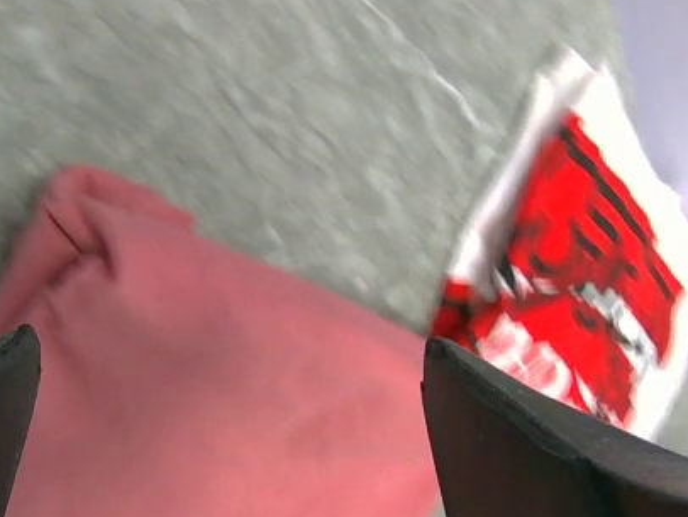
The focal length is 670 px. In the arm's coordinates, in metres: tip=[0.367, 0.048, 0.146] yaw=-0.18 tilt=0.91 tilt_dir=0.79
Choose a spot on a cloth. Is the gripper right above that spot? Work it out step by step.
Cloth: pixel (226, 494)
Spot straight below the gripper: (47, 268)
Error right in the picture ≈ 0.077 m
Error up in the picture ≈ -0.113 m
Picture right, in the arm's axes = (cos(yaw), sin(yaw)) = (cos(-0.18), sin(-0.18)) = (0.984, -0.179)
Picture up, in the arm's axes = (-sin(yaw), cos(yaw)) = (0.179, 0.984)
Move = error right × picture right + error up × picture up = 0.077 × (0.984, -0.179) + (-0.113) × (0.179, 0.984) = (0.056, -0.125) m
New position = tip + move = (0.367, 0.048) + (0.056, -0.125) = (0.423, -0.077) m
Distance to move = √(0.056² + (-0.125)²) = 0.137 m
Lined up (within 0.02 m)? 0.137 ≥ 0.02, so no
